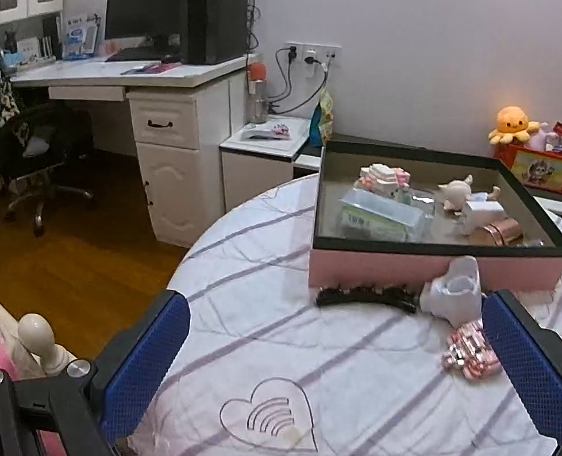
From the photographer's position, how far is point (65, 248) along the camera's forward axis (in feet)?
4.789

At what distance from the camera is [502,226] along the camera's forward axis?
0.336 meters

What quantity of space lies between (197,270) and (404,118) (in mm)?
1318

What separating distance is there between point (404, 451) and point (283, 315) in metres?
0.157

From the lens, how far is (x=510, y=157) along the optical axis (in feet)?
3.723

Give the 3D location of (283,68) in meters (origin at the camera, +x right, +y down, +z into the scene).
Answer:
(-0.003, -0.698, 1.452)

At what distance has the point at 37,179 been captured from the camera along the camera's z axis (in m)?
1.541

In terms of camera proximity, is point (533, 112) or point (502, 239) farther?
point (533, 112)

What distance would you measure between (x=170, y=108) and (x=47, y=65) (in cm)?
127.4

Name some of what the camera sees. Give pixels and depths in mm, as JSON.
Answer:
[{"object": "pale lilac cup", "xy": [454, 289], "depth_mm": 293}, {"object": "pink block toy", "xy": [471, 352], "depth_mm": 244}, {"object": "pink box", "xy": [434, 269], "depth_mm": 313}]

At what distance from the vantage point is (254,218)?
43.5 centimetres

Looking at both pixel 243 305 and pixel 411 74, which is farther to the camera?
pixel 411 74

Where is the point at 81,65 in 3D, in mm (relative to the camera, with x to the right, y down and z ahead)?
(-1051, -775, 1463)

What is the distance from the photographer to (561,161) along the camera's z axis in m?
1.046

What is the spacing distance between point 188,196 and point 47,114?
93.2 centimetres

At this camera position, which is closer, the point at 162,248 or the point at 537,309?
the point at 537,309

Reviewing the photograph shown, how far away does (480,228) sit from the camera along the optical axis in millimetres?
345

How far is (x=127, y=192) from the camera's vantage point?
1.872 meters
